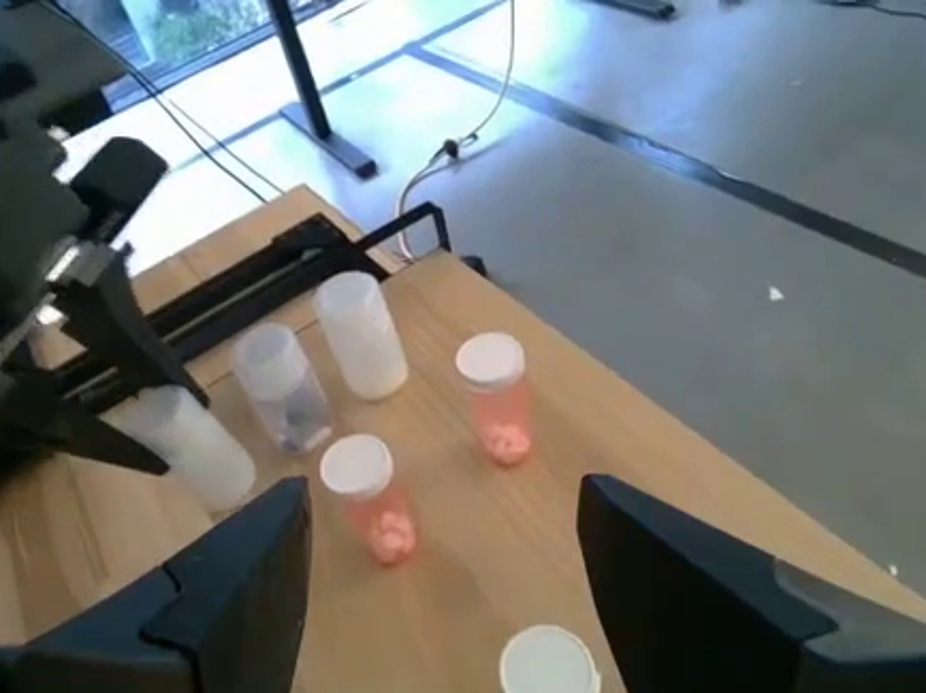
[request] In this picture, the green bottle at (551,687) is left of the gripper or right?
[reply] right
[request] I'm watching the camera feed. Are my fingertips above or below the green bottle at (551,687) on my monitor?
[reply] above
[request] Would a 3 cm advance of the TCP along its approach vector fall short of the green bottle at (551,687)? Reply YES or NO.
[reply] YES
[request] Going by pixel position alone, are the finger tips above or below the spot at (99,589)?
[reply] above
